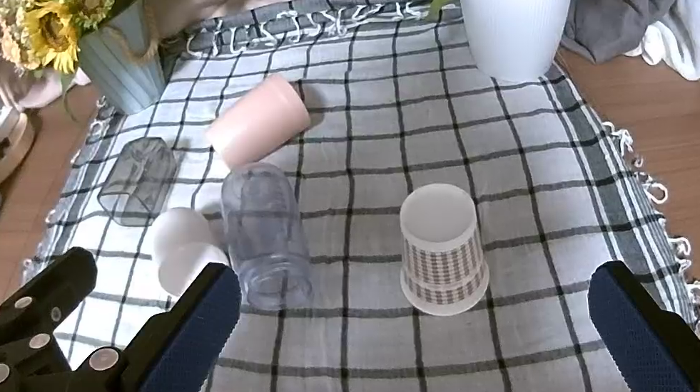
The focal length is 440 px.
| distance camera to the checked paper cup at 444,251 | 28.3 cm |
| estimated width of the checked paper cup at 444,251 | 5.7 cm |
